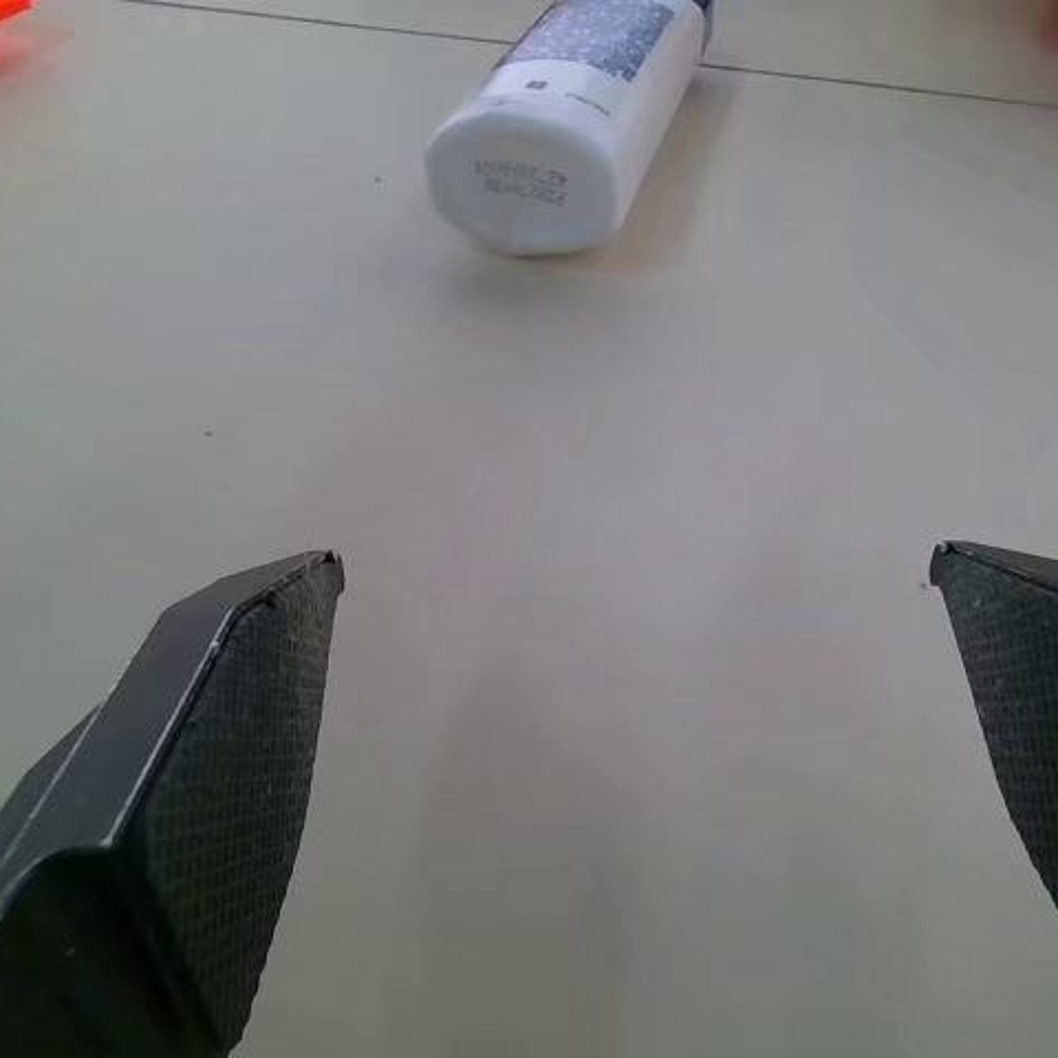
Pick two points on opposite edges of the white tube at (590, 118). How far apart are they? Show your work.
Physical span ≈ 4.2 cm
Endpoints: (494, 73), (656, 149)
Span in the image = √((656 - 494)² + (149 - 73)²) = 179 px
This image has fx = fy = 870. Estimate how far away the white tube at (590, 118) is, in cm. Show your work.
Depth = focal length · physical span / span in the image = 870 · 4.2 / 179 = 20.4 cm
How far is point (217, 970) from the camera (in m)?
0.06
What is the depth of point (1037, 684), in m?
0.08
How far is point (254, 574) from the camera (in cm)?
8.7
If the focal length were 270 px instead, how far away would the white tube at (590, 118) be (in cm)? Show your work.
Depth = focal length · physical span / span in the image = 270 · 4.2 / 179 = 6.3 cm
